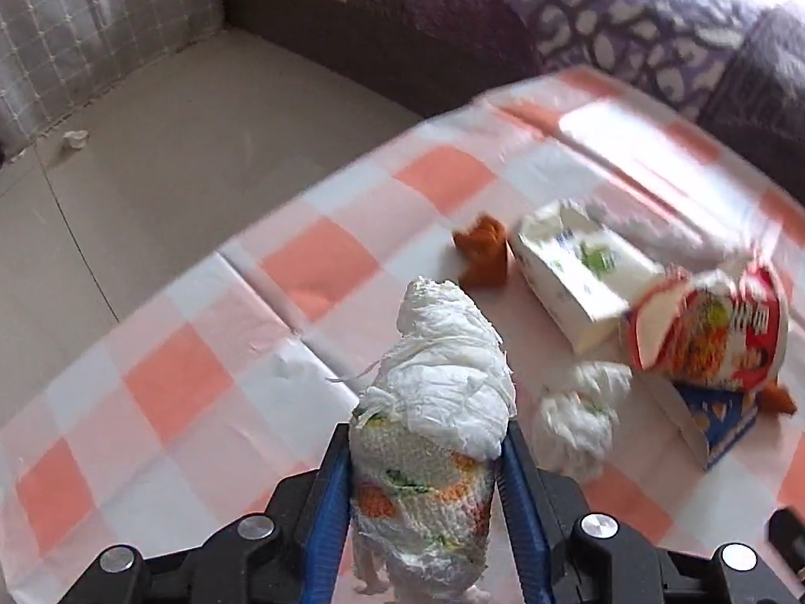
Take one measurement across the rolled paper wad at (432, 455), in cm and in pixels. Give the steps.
True span ≈ 3.4 cm
Opposite edges: (350, 444), (491, 464)
Apparent span = √((491 − 350)² + (464 − 444)²) = 142 px
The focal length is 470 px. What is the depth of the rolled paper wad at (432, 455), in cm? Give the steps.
Depth = focal length × true span ÷ apparent span = 470 × 3.4 ÷ 142 = 11.3 cm
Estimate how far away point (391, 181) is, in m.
0.316
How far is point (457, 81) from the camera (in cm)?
62.8
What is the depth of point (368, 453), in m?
0.107
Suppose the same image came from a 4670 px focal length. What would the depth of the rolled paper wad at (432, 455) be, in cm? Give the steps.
Depth = focal length × true span ÷ apparent span = 4670 × 3.4 ÷ 142 = 111.8 cm
